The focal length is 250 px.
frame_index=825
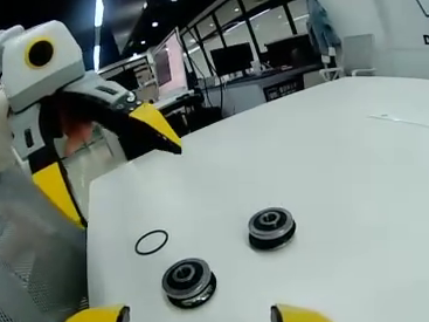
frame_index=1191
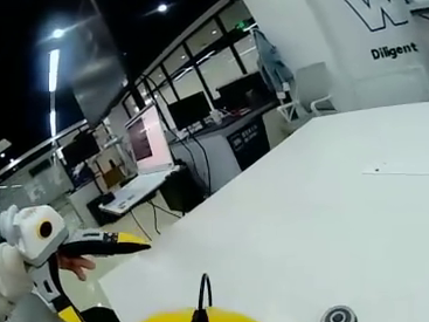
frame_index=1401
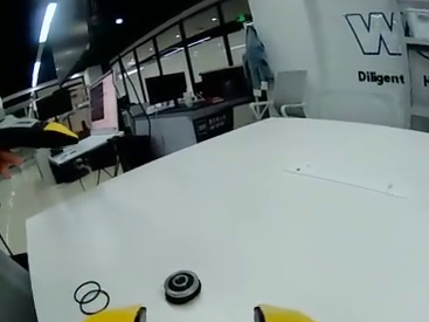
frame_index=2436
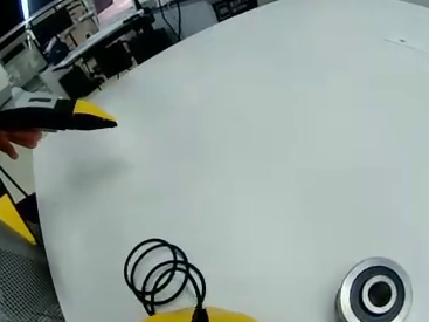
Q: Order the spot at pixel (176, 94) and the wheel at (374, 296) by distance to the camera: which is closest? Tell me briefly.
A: Going with the wheel at (374, 296).
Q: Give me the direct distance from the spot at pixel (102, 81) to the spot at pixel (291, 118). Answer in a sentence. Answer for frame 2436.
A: That's roughly 153.3 inches.
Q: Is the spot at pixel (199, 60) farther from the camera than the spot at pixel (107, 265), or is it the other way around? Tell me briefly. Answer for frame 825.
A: The spot at pixel (199, 60), by depth.
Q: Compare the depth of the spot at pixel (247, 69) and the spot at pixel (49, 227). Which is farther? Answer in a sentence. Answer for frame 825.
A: I'd go with the spot at pixel (247, 69).
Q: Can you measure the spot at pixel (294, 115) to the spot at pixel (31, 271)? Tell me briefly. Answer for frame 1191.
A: approx 104.6 inches
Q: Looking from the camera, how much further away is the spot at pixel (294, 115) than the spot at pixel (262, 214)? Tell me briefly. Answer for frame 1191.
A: Looks like 79.5 inches.
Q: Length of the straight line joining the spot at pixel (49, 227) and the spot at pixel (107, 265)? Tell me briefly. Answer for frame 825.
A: 4.9 inches
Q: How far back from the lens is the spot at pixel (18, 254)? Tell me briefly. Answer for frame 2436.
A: About 7.2 inches.
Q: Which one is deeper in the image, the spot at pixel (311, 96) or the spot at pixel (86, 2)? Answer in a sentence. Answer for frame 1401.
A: The more distant is the spot at pixel (311, 96).
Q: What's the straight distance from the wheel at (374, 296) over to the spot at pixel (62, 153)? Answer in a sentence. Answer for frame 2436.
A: My estimate is 16.7 inches.
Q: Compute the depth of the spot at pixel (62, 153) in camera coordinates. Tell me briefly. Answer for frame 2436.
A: About 13.7 inches.
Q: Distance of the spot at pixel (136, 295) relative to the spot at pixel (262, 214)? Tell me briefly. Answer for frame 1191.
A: roughly 12.9 inches
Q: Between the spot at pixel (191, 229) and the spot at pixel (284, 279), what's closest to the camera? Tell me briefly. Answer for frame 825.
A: Closer: the spot at pixel (284, 279)
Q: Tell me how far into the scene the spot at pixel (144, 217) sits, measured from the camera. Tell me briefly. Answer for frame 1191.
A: 125.8 inches or so.
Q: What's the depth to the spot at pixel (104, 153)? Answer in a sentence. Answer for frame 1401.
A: The camera is 141.4 inches from the spot at pixel (104, 153).
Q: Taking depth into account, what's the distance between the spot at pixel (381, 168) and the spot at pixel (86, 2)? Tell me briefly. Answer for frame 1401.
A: Around 35.2 inches, point to point.
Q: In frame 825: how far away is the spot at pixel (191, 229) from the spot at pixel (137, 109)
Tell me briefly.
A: Just about 6.1 inches.
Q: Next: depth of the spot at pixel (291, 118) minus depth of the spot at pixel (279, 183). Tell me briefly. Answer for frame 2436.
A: Just about 1.9 inches.
